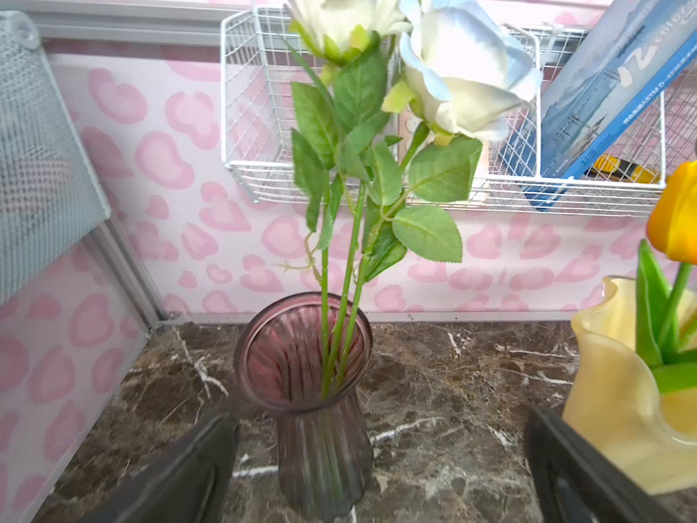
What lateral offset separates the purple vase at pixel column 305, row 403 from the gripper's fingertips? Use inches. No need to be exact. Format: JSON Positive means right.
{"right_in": -2}

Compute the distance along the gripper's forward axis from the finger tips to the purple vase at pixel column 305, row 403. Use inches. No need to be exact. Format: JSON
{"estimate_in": 3}

